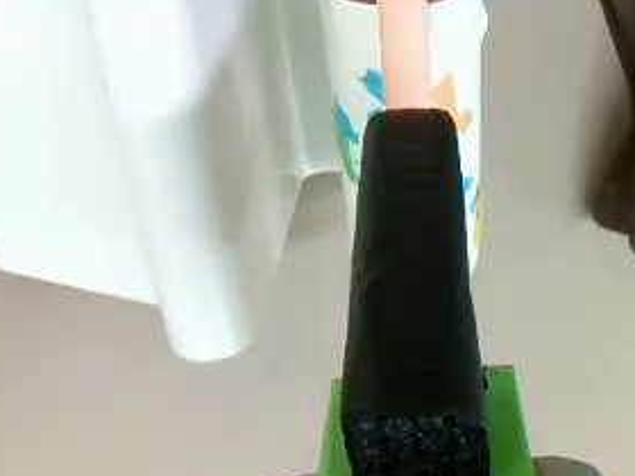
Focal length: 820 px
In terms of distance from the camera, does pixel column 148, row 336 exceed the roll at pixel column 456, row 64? Yes
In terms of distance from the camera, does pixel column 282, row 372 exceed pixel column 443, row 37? Yes
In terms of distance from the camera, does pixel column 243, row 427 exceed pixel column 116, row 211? Yes
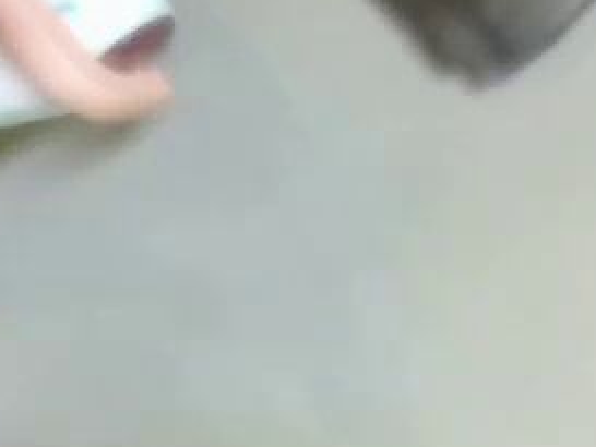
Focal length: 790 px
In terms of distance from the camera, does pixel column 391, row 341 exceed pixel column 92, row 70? Yes
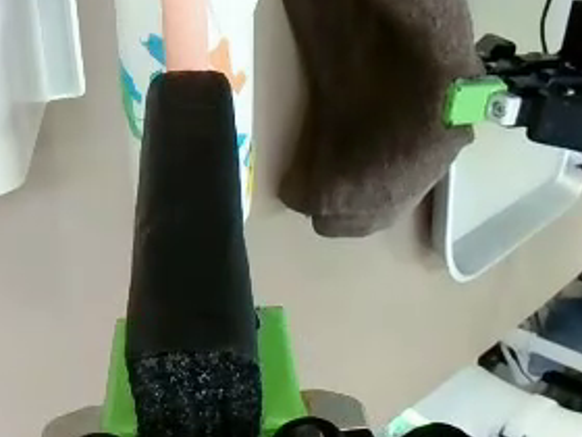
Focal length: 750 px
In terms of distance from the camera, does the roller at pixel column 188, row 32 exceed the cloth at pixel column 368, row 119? No
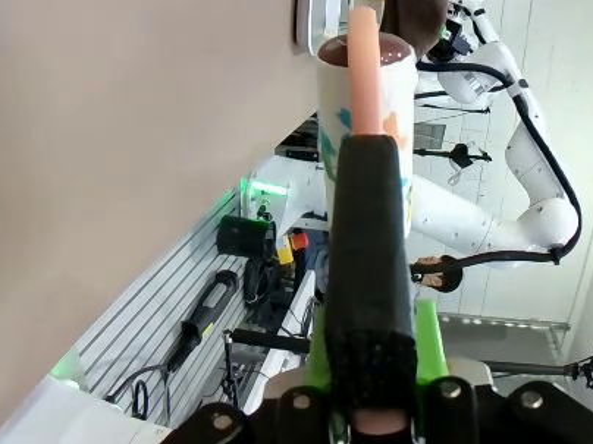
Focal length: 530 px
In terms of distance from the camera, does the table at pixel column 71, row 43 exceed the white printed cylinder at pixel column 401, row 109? Yes
